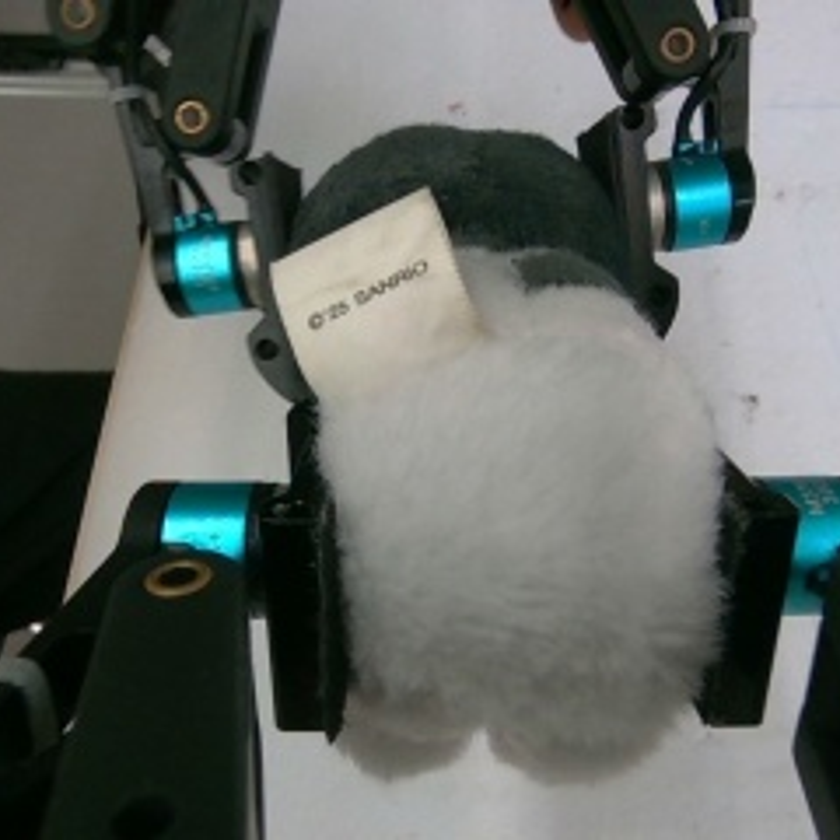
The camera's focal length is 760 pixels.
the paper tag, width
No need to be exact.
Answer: 2 cm
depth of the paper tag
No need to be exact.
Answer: 8 cm
